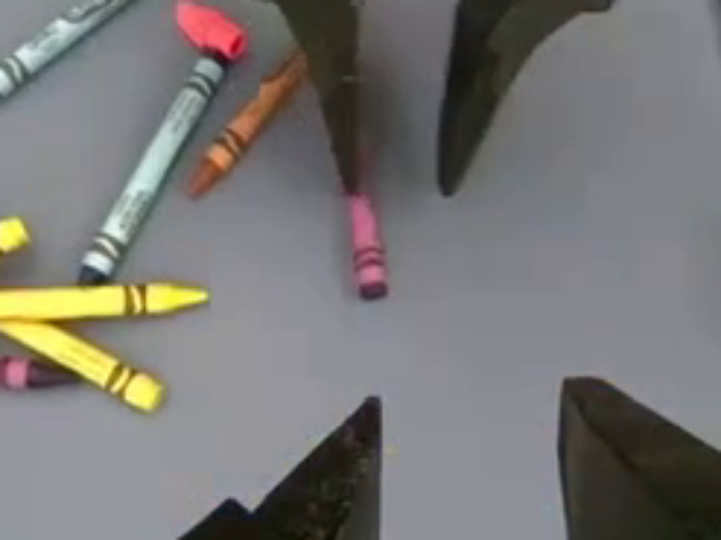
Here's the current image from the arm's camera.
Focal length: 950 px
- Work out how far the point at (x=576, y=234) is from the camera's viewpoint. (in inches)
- 11.8 inches
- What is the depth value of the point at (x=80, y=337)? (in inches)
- 10.7 inches
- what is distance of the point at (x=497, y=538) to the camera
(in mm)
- 265 millimeters
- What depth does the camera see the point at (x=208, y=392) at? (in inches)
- 10.7 inches
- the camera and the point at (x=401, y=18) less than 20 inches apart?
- yes
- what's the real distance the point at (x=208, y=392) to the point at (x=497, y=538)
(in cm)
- 9.1 centimeters
